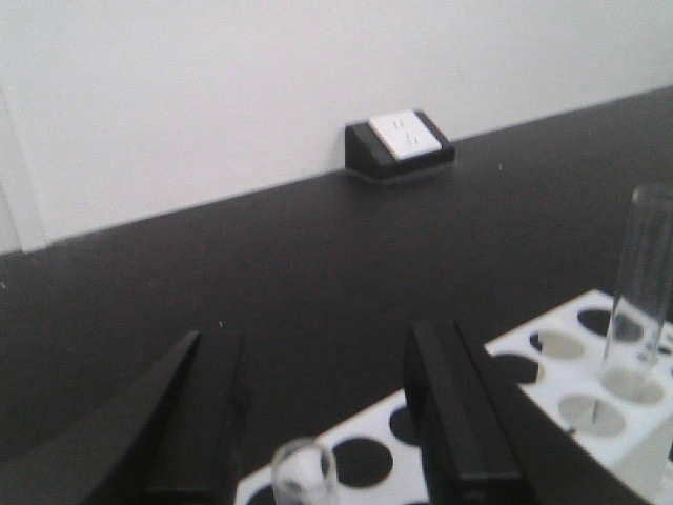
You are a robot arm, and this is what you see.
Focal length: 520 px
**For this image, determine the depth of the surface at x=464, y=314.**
433 mm

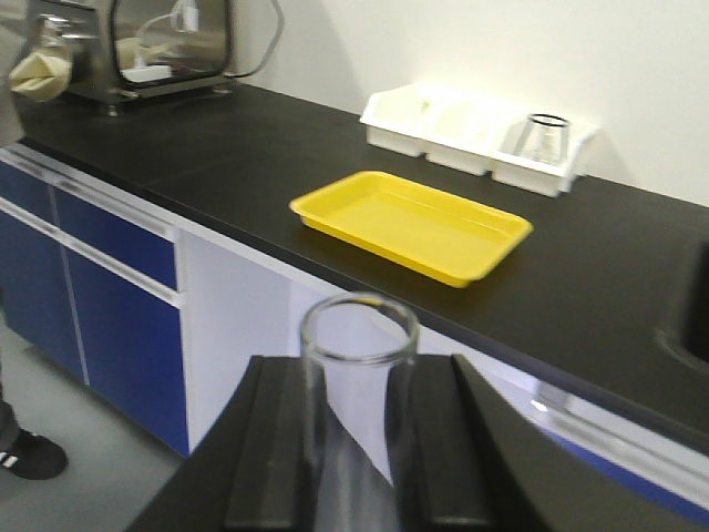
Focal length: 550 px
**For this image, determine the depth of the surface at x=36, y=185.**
1253 mm

